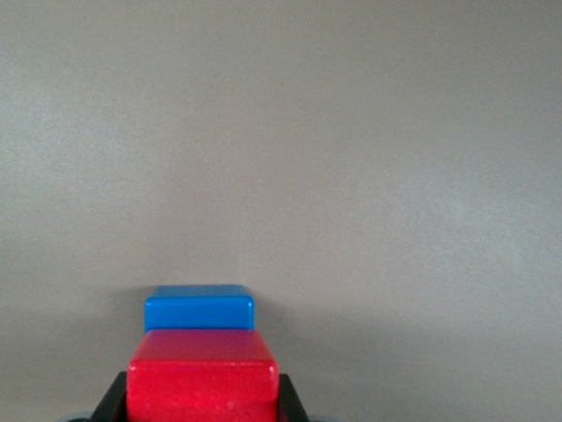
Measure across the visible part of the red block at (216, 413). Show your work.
Physical size ≈ 4.9 cm
Edges: (128, 413), (276, 413)
Size in the image = 276 − 128 = 148 px
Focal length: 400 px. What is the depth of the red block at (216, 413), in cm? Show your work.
Depth = focal length × physical size / size in the image = 400 × 4.9 / 148 = 13.2 cm
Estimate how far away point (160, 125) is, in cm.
22.2
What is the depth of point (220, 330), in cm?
17.6
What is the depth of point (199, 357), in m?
0.137
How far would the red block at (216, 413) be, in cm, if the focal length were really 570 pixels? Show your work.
Depth = focal length × physical size / size in the image = 570 × 4.9 / 148 = 18.9 cm
